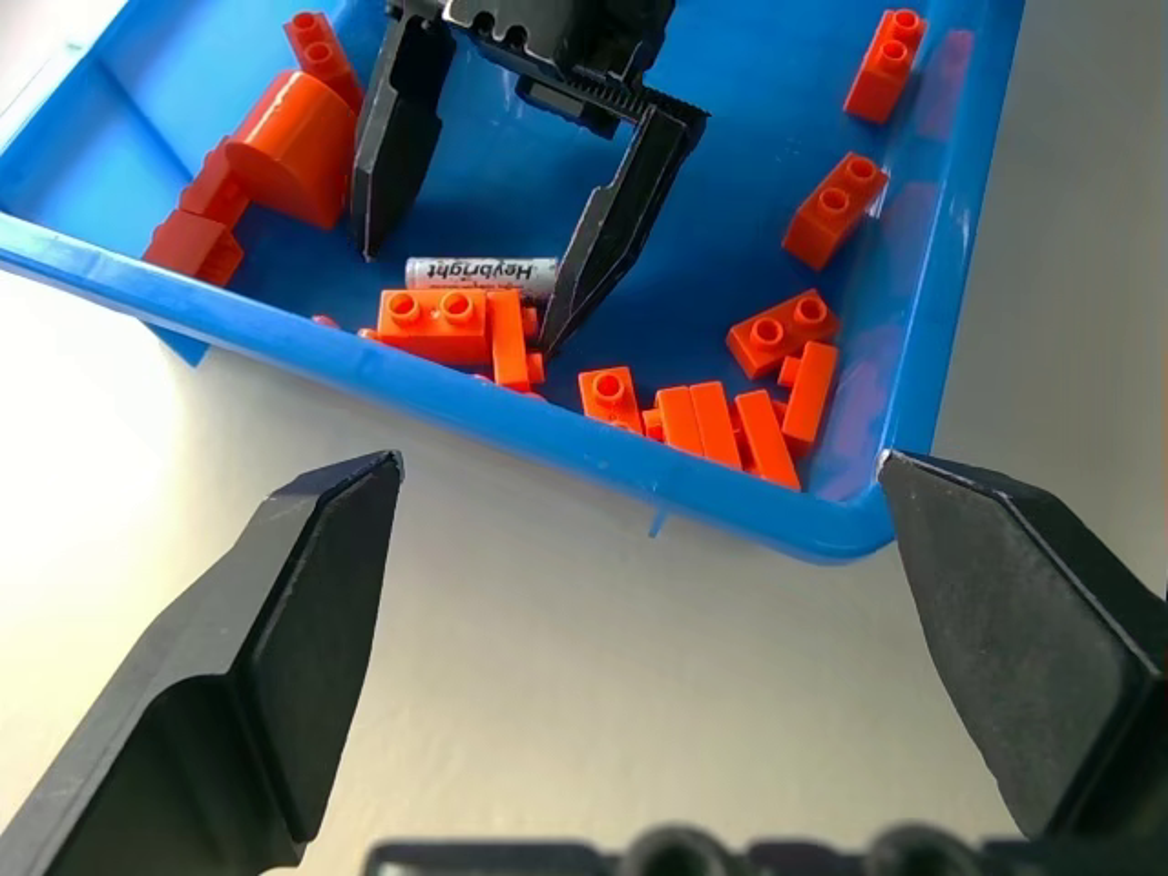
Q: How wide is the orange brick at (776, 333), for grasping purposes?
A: Roughly 1.5 cm.
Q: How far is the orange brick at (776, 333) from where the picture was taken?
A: Roughly 20.5 cm.
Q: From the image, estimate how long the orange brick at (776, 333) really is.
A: About 3.0 cm.
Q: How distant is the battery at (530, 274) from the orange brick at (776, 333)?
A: roughly 7.2 cm
